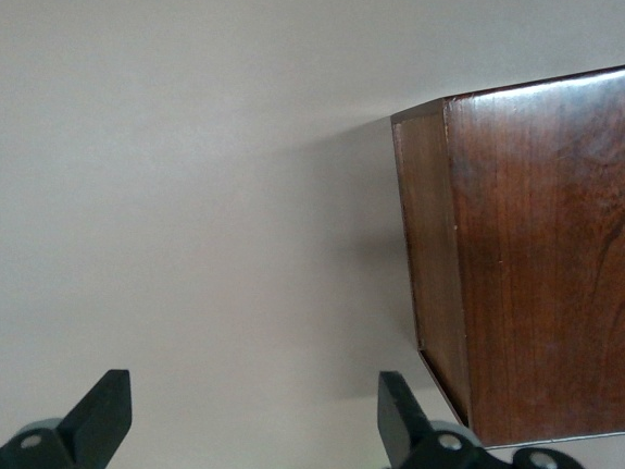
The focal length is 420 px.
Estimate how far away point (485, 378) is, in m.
0.40
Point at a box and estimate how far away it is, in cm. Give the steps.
Location: (528, 262)
Edges: (506, 87), (547, 438)
Apparent span = sqrt((547 - 506)**2 + (438 - 87)**2) = 353 px
Physical span ~ 34.0 cm
Depth = focal length * physical span / apparent span = 420 * 34.0 / 353 = 40.5 cm
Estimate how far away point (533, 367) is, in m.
0.40
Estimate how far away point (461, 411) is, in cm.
44.3
